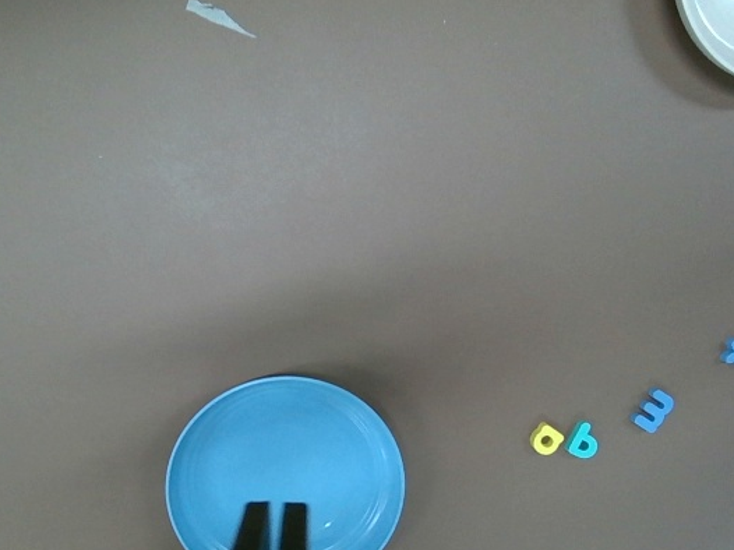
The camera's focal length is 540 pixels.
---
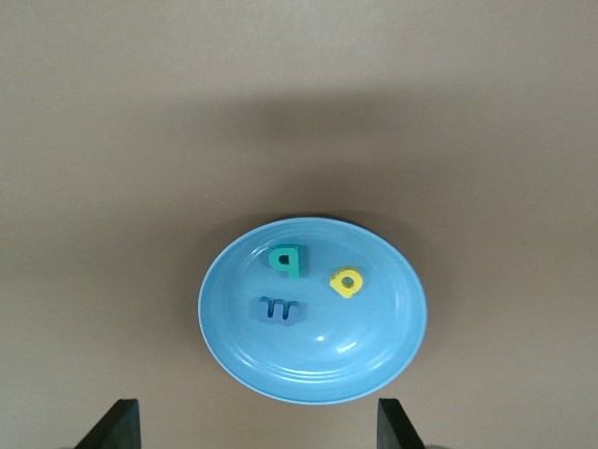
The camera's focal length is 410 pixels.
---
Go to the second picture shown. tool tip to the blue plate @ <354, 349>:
23.5 cm.
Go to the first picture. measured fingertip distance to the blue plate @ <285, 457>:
30.2 cm.
